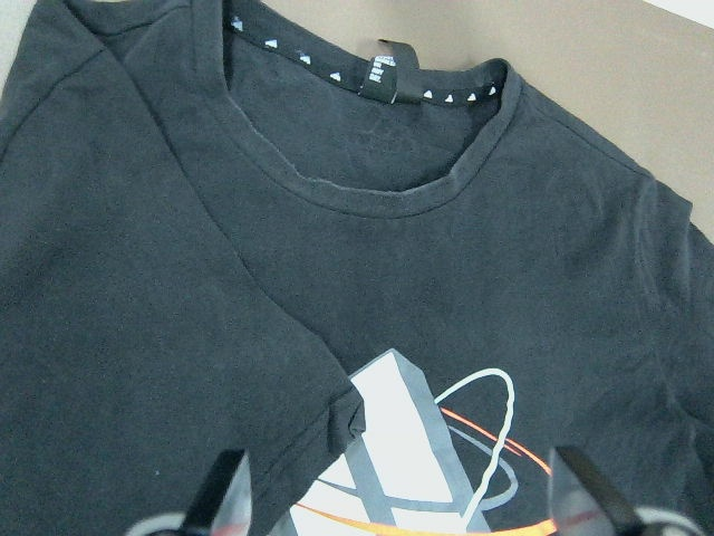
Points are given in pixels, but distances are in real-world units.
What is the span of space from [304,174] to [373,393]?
12.7 cm

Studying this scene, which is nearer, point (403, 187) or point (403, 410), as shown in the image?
point (403, 410)

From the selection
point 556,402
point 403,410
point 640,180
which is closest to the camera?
point 403,410

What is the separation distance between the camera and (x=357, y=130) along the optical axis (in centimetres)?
31.3

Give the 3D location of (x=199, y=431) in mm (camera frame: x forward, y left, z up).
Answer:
(230, 70, -71)

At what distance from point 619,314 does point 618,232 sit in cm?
5.8

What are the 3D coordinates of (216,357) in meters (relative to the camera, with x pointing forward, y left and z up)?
(0.243, 0.066, -0.041)

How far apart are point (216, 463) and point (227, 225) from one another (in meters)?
0.163

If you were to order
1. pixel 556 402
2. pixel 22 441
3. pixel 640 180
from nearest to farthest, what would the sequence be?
1. pixel 22 441
2. pixel 556 402
3. pixel 640 180

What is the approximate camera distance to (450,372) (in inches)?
11.38

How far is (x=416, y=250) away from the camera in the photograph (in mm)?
302

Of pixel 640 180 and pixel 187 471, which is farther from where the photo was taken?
pixel 640 180

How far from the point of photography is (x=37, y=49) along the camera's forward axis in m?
0.260

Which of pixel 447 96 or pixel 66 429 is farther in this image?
pixel 447 96

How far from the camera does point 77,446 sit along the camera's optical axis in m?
0.214

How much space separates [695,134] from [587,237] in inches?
6.77

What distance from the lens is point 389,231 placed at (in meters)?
0.299

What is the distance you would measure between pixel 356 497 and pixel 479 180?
19.9cm

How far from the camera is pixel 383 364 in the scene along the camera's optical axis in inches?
10.86

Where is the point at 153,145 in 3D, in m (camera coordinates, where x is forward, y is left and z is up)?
(0.272, 0.107, 0.066)

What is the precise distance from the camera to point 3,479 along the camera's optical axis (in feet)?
0.668

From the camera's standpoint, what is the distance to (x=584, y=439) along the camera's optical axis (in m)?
0.312

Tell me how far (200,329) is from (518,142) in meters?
0.236
